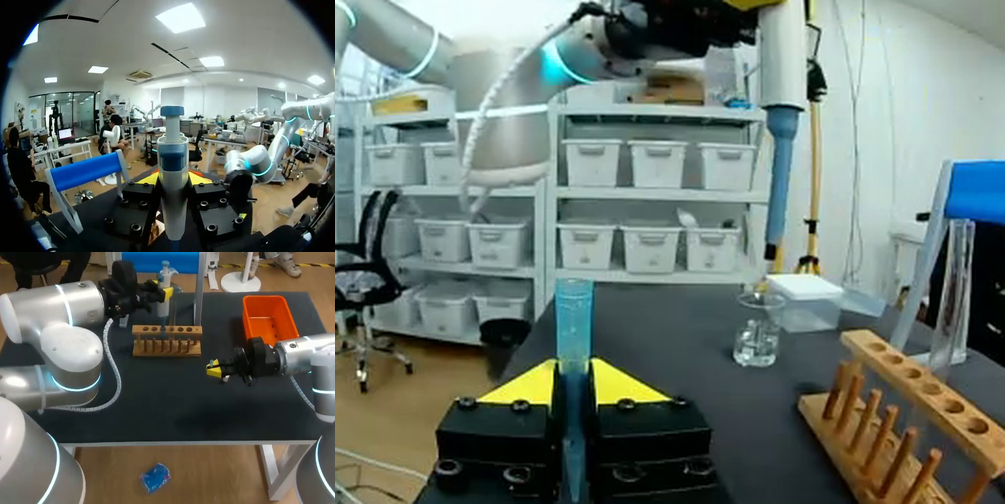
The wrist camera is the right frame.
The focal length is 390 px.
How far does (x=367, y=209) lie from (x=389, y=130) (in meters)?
0.87

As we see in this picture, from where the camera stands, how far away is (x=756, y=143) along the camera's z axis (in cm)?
224.0

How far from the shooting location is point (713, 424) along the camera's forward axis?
1.163 feet

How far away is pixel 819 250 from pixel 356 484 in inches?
109.85

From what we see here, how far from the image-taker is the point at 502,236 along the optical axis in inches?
70.53

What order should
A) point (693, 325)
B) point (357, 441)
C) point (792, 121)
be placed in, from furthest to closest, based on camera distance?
point (357, 441)
point (693, 325)
point (792, 121)

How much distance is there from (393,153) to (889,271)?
340.5 cm

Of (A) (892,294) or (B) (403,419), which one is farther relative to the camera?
(A) (892,294)

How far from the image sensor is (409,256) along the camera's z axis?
72.69 inches

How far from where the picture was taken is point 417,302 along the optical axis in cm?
186.0

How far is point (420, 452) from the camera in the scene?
108.2 centimetres

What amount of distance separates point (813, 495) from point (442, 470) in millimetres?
285

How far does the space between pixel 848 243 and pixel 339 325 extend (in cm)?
348.2

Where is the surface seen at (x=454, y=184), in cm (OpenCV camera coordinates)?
(-111.6, -35.0, 179.7)

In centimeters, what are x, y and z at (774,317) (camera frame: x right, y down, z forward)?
(13.2, 8.1, 47.0)

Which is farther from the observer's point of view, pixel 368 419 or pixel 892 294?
pixel 892 294

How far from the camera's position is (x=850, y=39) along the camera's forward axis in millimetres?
2418

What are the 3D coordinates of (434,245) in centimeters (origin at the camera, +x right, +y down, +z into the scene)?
(-124.3, -2.0, 180.7)

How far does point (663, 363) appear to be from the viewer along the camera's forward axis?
48.8cm

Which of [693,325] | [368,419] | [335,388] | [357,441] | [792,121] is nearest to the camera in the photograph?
[792,121]

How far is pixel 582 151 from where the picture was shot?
71.78 inches

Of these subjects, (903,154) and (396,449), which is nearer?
(396,449)

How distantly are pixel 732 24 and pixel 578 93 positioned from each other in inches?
68.28
